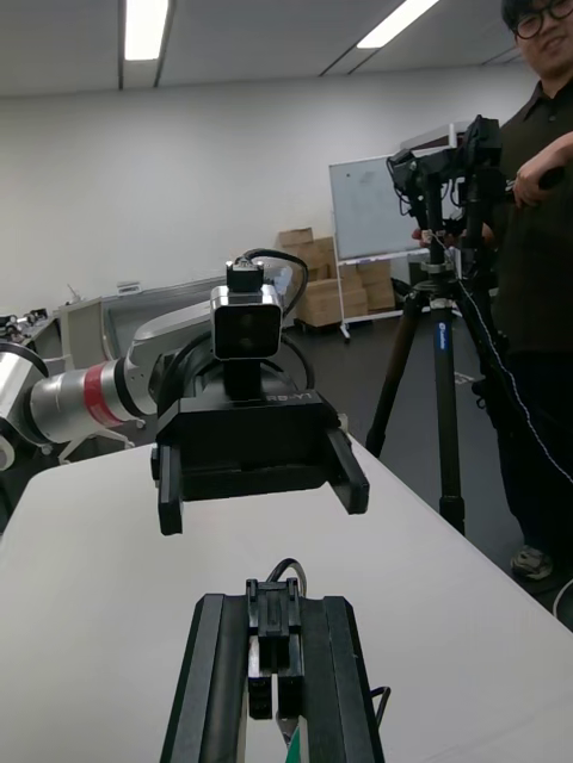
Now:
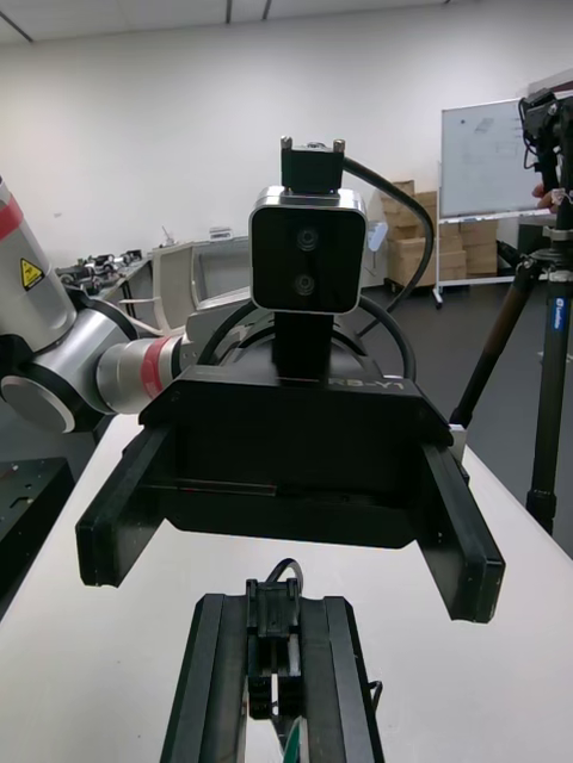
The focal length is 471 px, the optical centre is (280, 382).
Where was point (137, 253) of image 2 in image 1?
[42, 312]
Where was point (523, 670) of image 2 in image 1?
[445, 649]
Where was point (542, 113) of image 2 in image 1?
[405, 169]
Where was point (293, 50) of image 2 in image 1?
[186, 114]
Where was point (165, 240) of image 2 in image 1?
[71, 297]
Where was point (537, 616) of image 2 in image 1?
[453, 601]
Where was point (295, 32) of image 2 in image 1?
[187, 98]
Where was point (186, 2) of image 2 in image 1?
[77, 70]
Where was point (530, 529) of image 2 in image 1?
[440, 527]
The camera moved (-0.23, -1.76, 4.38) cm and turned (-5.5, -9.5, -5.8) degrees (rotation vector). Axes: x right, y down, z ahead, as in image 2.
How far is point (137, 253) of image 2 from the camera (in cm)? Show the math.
In image 1: (42, 312)
Lens distortion: small
Without the rotation = (42, 312) rotated by (5.5, 9.5, 5.8) degrees = (139, 252)
Parallax in x = 139 - 137 = 2 px, too small to triangulate
Estimated depth: about 439.6 cm
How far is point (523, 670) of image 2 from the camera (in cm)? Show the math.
In image 1: (445, 649)
Lens distortion: small
Without the rotation = (445, 649) rotated by (5.5, 9.5, 5.8) degrees = (500, 627)
Parallax in y = 627 - 670 = -43 px
Pixels from centre = 627 - 382 = 245 px
Depth = (focal length * move down - pixels from centre * move ahead) / parallax = (471 * (-1.76) - 245 * 4.38) / (-43) = (-828.96 - 1073.1) / (-43) = -1902.06 / (-43) = 44.2 cm
